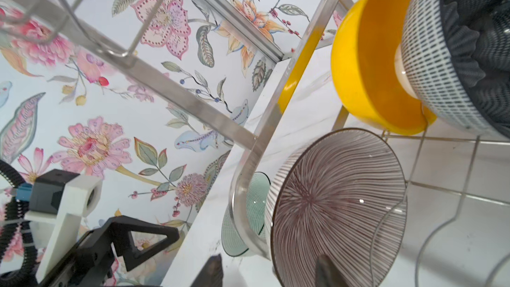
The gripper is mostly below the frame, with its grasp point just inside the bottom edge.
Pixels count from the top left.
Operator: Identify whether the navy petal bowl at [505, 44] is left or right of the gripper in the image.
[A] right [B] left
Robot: A
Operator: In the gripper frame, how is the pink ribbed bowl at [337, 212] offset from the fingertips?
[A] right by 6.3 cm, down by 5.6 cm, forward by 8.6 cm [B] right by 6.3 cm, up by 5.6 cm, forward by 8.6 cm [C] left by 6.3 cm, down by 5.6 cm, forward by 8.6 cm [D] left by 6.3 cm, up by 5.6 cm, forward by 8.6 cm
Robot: A
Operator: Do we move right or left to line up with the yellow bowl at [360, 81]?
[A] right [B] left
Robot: A
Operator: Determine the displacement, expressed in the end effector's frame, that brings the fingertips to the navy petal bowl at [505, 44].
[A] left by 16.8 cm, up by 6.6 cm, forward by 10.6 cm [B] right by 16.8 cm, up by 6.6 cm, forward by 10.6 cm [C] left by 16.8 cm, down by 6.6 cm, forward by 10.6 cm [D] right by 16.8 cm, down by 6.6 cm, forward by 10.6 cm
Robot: B
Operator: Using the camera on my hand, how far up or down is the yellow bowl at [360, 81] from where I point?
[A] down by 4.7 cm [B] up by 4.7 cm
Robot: B
